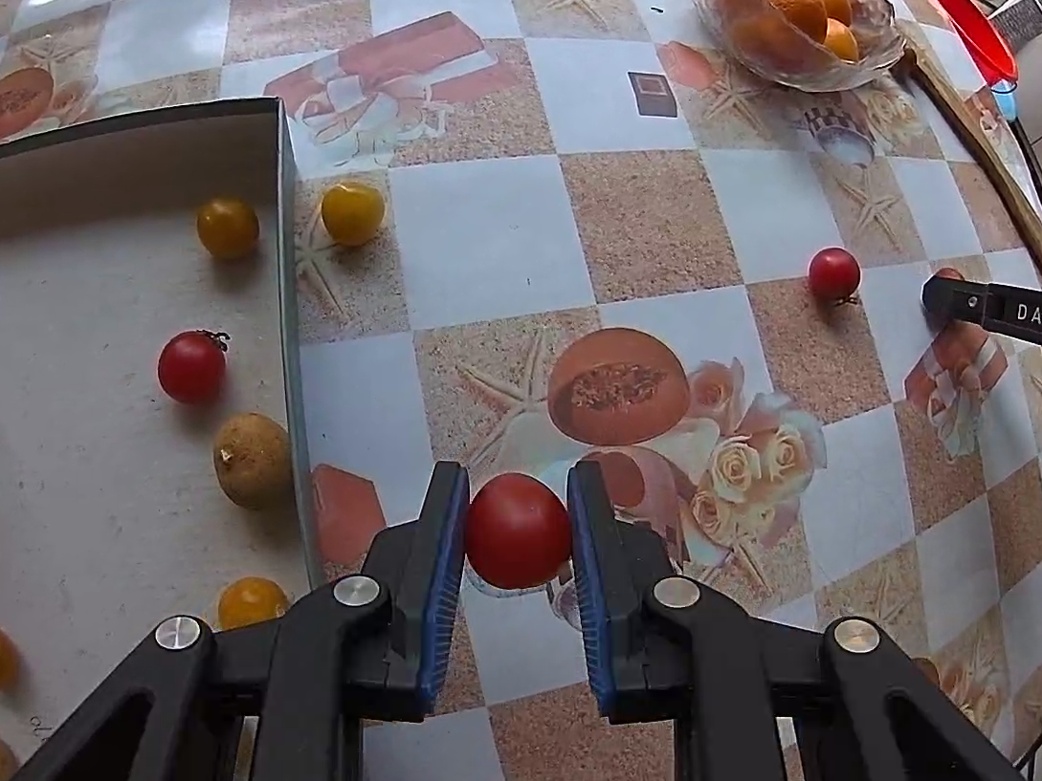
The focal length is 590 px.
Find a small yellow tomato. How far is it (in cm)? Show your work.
Position in the image: (350, 206)
Endpoints: (353, 182), (353, 246)
Size in pixels = 246 − 182 = 64 px
Real size ≈ 2.1 cm
Distance from the camera = focal length × real size / size in pixels = 590 × 2.1 / 64 = 19.4 cm
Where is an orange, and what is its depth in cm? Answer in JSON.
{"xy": [839, 38], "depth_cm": 24.3}
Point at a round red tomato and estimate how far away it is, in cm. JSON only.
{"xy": [515, 521], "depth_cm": 10.8}
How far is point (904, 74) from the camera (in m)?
0.294
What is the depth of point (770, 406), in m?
0.211
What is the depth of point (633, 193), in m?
0.226
